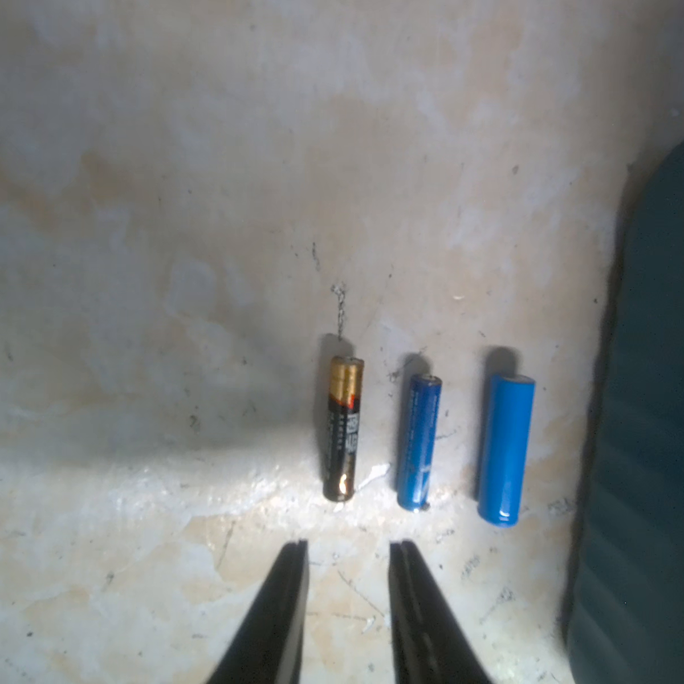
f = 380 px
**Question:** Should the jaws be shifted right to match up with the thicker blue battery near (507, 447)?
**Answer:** yes

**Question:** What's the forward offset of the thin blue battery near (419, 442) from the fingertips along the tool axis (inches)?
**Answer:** That'd be 1.3 inches.

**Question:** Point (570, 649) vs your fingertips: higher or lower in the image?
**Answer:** In the image, point (570, 649) appears lower than the fingertips.

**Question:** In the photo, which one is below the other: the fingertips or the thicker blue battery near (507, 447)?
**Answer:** The fingertips appear below the thicker blue battery near (507, 447) in the photo.

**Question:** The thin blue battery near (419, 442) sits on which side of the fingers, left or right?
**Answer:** Confirmed: right.

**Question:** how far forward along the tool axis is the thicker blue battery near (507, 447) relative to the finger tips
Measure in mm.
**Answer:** About 37 millimeters.

